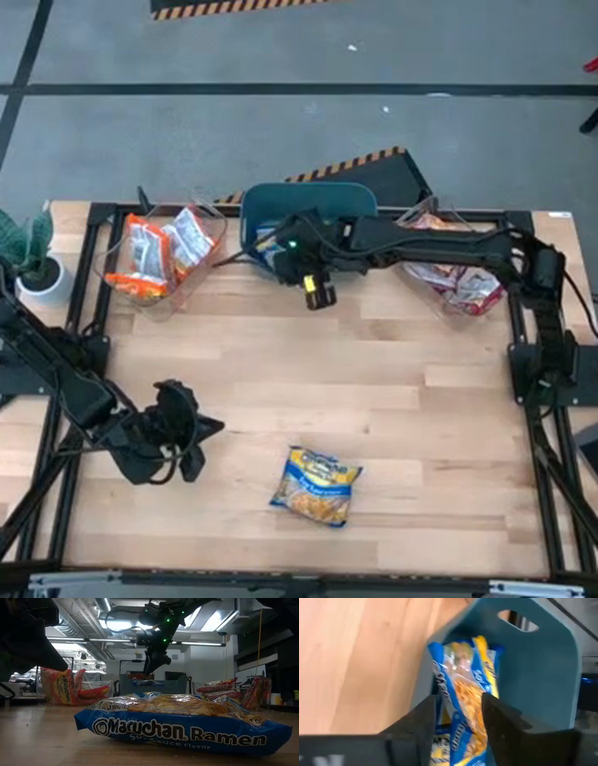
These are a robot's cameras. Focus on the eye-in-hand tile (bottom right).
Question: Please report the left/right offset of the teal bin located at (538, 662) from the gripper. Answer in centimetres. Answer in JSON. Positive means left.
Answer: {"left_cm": -13.2}

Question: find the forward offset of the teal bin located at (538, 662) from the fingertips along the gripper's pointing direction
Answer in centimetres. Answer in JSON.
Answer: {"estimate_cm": 12.8}

